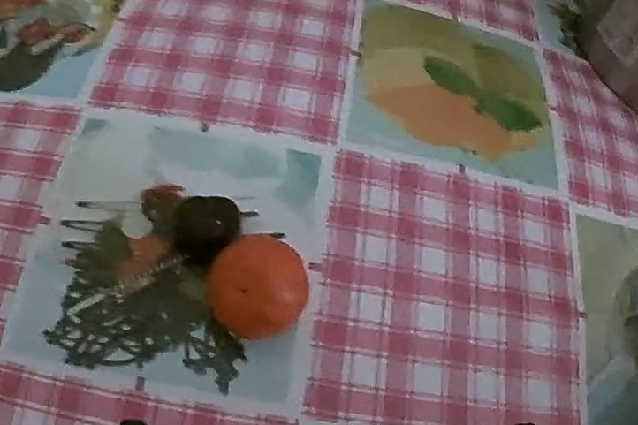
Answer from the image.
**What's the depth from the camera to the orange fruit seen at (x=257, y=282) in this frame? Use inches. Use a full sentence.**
The estimated depth of the orange fruit seen at (x=257, y=282) from the camera is 7.3 in.

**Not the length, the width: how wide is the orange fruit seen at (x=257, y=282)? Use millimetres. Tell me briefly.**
The orange fruit seen at (x=257, y=282) measures 36 mm across.

